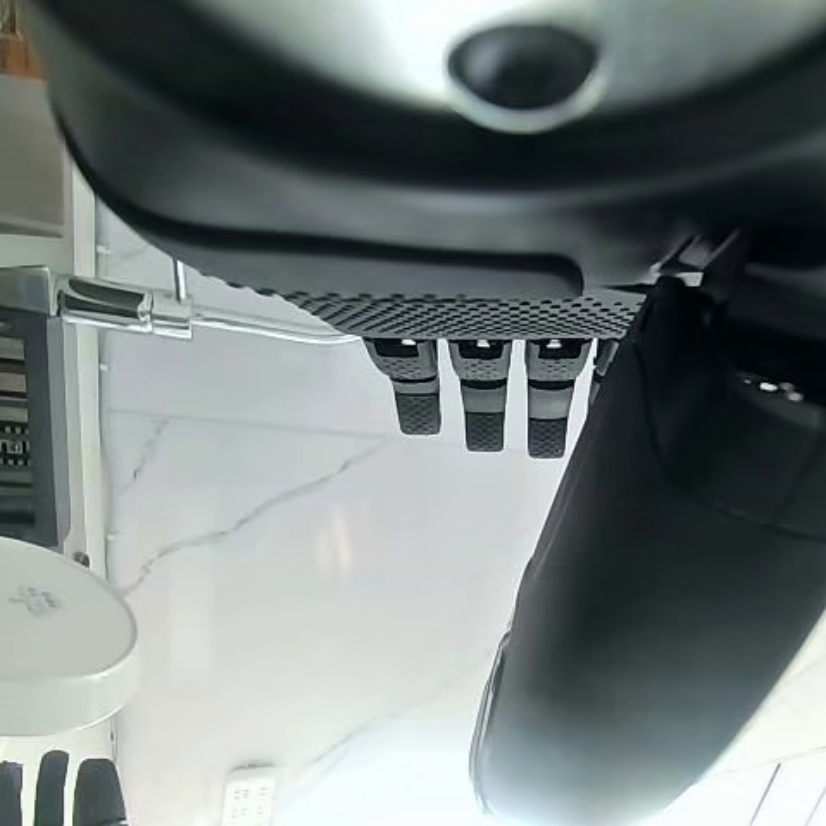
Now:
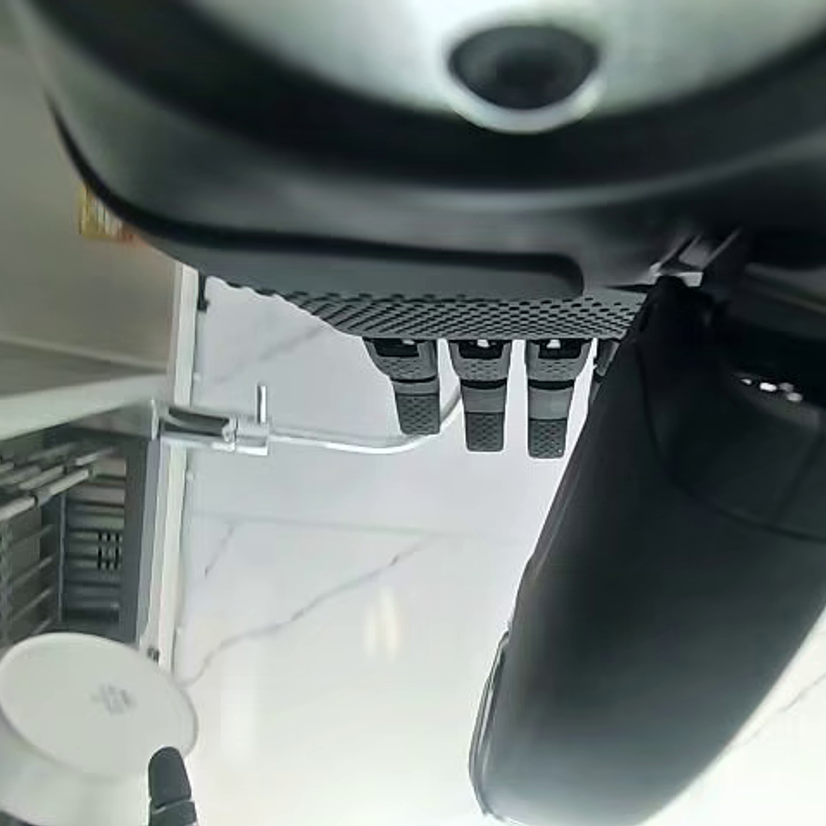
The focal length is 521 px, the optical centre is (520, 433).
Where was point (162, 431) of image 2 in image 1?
[63, 308]
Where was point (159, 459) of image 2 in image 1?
[63, 341]
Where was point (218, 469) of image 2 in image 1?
[133, 355]
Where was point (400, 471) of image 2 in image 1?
[349, 370]
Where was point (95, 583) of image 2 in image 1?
[2, 482]
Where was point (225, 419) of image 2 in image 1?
[138, 295]
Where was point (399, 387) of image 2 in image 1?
on the gripper
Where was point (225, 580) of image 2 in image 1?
[157, 484]
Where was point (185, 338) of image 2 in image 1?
[83, 204]
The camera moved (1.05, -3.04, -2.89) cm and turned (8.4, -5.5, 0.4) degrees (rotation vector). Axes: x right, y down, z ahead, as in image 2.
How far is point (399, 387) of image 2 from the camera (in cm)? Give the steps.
Match in image 1: it moves with the camera, so can't triangulate
Estimated depth ~ 17.0 cm
